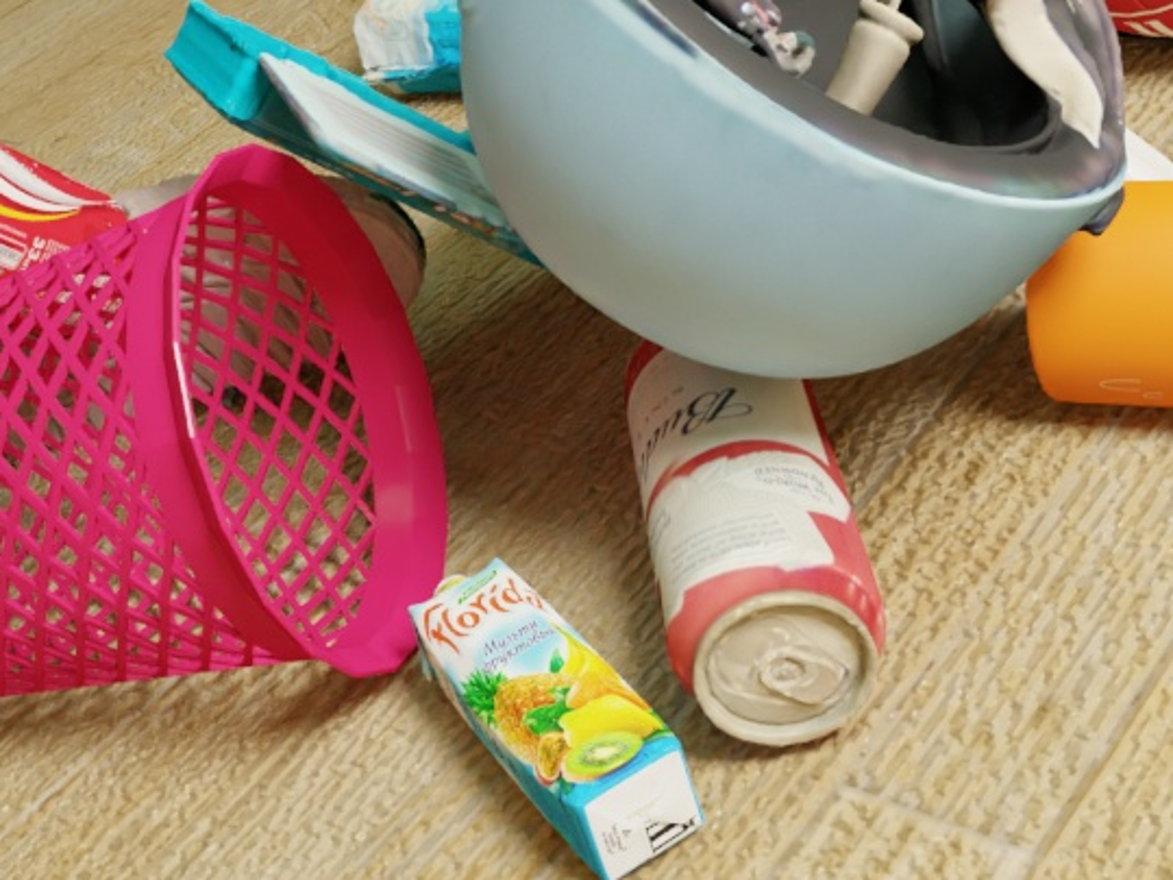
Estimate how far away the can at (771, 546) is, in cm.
65.8
